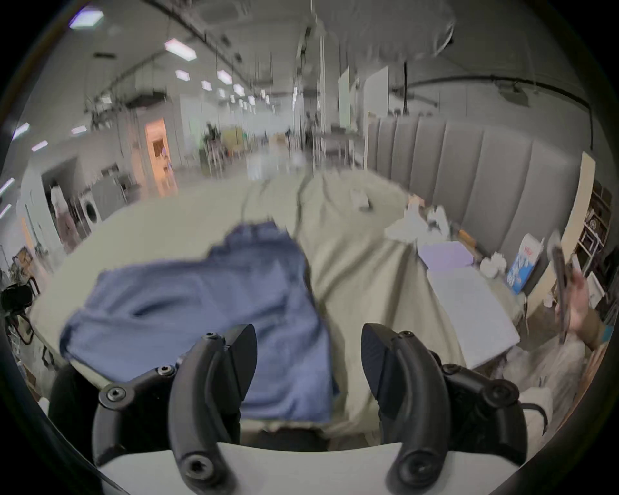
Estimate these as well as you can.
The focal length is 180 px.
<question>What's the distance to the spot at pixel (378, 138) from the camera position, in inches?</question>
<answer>33.7in.</answer>
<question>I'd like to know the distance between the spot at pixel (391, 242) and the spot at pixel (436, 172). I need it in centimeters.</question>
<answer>38.2cm.</answer>
